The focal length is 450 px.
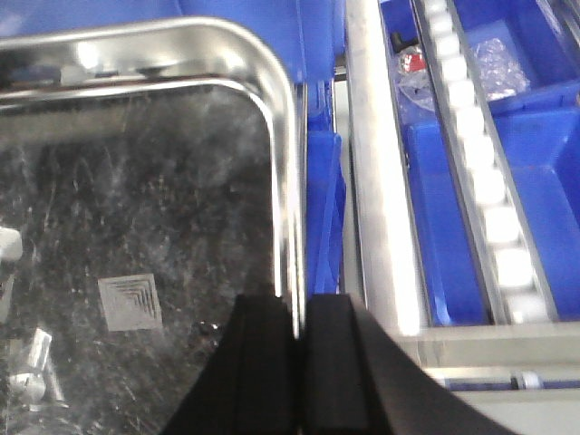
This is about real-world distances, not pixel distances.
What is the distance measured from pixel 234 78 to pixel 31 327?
0.122 m

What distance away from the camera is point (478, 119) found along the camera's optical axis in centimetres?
38.6

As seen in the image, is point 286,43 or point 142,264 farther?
point 286,43

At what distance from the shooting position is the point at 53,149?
0.174 meters

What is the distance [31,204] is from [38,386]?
0.227 ft

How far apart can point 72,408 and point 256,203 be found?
10.1 cm

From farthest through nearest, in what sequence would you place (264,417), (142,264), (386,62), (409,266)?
(386,62), (409,266), (142,264), (264,417)

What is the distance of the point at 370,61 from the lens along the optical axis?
1.287 feet

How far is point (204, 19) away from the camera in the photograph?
163 millimetres

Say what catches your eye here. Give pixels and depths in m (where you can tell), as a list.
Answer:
- tray (146, 200): 0.163 m
- clear bag (494, 63)
- grey square (130, 302): 0.154 m

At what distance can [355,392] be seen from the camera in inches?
3.16

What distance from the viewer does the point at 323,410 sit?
0.077 m

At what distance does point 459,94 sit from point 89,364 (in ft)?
1.221

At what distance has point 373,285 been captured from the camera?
0.944ft

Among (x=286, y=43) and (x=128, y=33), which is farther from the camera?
(x=286, y=43)

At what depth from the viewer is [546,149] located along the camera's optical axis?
2.826 feet

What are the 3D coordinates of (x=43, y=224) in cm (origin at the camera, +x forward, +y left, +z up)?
(16.9, 9.2, -0.8)

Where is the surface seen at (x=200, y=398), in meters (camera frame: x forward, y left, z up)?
(0.076, 0.015, -0.033)
